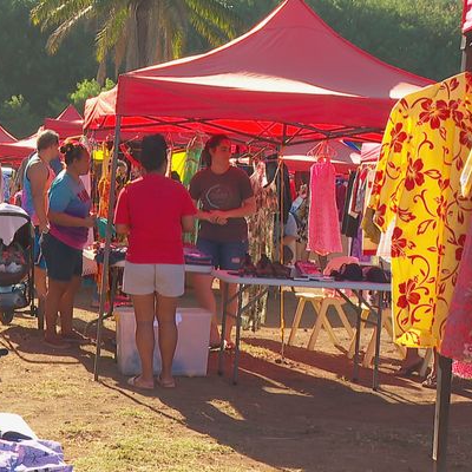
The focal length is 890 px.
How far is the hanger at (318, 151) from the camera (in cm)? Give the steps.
Edge pixels: (307, 153), (333, 153)
Real size ≈ 31.6 cm
Size in pixels = 333 - 307 = 26 px
Depth = focal length × real size / size in pixels = 890 × 31.6 / 26 = 1081.7 cm
